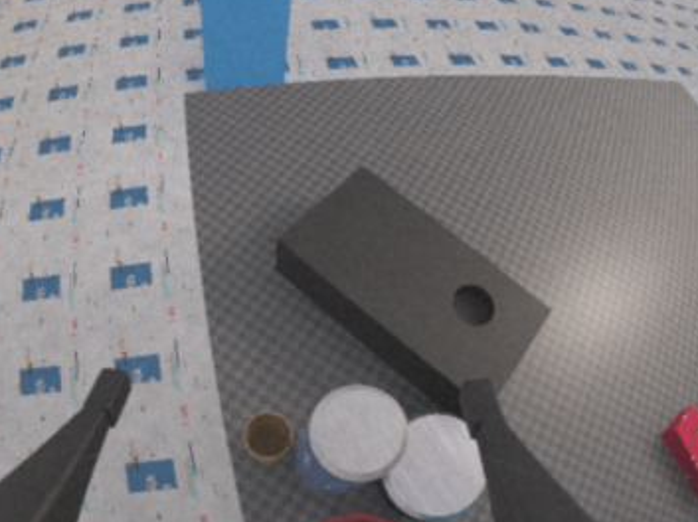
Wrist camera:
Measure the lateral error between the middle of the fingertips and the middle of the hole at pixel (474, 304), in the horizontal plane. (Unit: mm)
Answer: 193
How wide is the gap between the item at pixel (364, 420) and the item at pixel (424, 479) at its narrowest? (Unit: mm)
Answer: 7
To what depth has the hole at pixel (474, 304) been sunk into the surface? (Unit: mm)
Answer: 16
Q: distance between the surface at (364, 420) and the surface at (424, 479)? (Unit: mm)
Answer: 119
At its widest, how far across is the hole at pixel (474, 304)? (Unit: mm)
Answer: 37
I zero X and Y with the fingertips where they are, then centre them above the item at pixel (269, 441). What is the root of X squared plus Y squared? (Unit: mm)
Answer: 20
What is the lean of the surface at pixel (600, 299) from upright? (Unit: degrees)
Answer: 90
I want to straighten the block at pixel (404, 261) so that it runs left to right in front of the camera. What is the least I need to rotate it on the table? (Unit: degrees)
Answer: 40
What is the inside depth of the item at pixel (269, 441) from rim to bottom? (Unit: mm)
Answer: 41
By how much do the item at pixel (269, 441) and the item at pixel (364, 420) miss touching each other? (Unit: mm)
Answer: 6
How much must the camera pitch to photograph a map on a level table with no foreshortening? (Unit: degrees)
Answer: 31
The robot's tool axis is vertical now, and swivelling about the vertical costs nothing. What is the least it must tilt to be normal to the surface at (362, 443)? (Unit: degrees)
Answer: 0
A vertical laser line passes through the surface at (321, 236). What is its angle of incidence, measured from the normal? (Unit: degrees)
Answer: 0
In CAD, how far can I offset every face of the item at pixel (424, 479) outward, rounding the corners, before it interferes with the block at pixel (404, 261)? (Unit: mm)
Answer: 7
